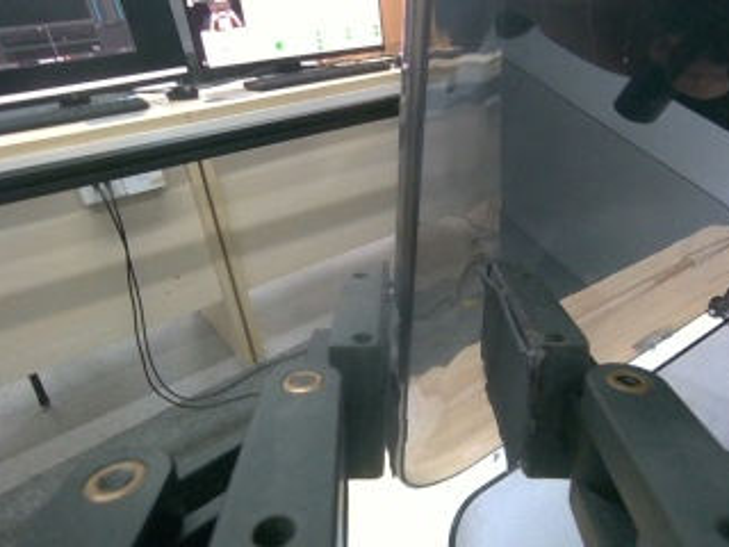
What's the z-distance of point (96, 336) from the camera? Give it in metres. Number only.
1.210
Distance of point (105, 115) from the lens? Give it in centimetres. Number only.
123.5
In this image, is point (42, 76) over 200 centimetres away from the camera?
nope
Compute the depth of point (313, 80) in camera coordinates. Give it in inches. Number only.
54.9
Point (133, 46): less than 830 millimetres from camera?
nope
